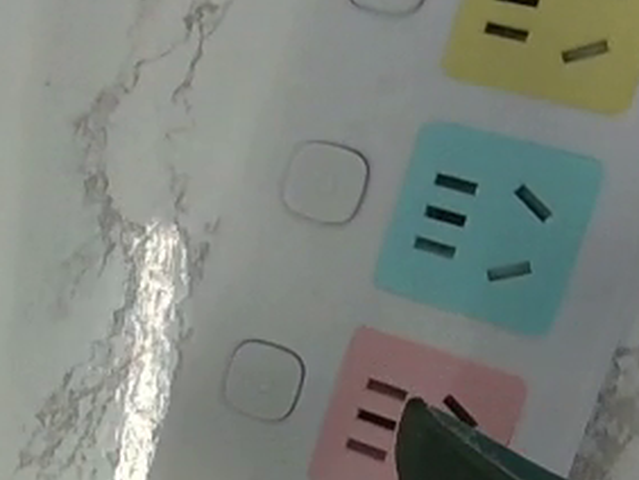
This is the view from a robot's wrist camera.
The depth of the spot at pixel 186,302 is 21.5 centimetres.
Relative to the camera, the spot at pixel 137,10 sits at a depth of 21.9 centimetres.
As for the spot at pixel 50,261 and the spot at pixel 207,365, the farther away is the spot at pixel 50,261.
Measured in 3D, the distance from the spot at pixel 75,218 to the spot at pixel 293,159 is 6.9 centimetres.
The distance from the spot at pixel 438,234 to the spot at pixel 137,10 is 9.8 centimetres.
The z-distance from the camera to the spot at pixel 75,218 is 22.0 centimetres.
